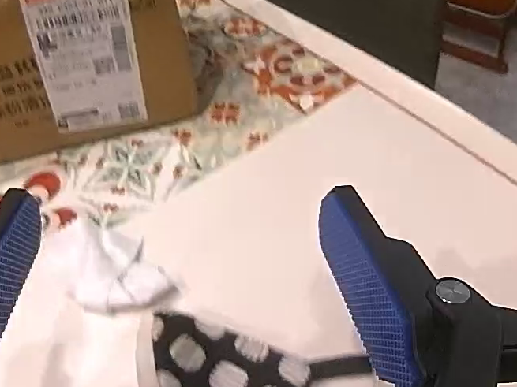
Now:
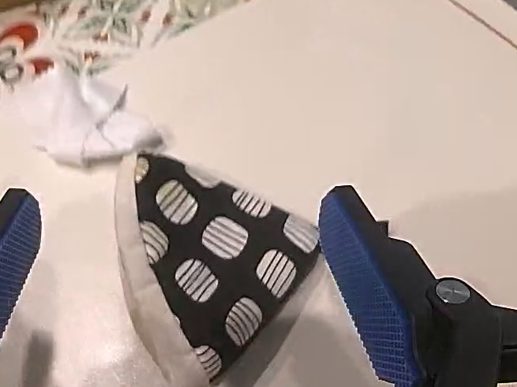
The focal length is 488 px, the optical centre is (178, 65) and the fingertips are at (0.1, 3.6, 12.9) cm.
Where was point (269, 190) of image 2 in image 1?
[267, 334]
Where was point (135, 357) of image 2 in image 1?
out of view
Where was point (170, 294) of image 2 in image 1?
out of view
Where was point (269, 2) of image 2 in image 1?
[270, 149]
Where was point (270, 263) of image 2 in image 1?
out of view
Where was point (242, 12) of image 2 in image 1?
[245, 162]
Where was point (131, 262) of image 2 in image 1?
out of view
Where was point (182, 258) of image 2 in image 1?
out of view
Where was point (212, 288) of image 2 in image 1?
out of view
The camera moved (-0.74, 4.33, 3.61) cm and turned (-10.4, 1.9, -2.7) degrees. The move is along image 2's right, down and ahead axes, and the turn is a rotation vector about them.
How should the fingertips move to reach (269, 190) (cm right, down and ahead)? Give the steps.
Match in image 1: (267, 334)
Lens distortion: too large to triangulate
Depth ≈ 22.5 cm
Right of the camera ≈ 4.4 cm
Down from the camera ≈ 6.0 cm
From the fingertips = (right, down, depth) − fingertips = (4.4, 6.0, 22.5) − (0.1, 3.6, 12.9) = (4.3, 2.4, 9.6) cm
If I closed now, would that point be between the fingertips? no
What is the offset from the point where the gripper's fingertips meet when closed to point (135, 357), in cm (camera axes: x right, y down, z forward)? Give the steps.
Match in image 1: out of view, so can't triangulate
Depth ≈ 17.6 cm
Right of the camera ≈ -1.8 cm
Down from the camera ≈ 12.2 cm
From the fingertips = (right, down, depth) − fingertips = (-1.8, 12.2, 17.6) − (0.1, 3.6, 12.9) = (-1.9, 8.6, 4.7) cm
If I closed now, would that point be between the fingertips? no
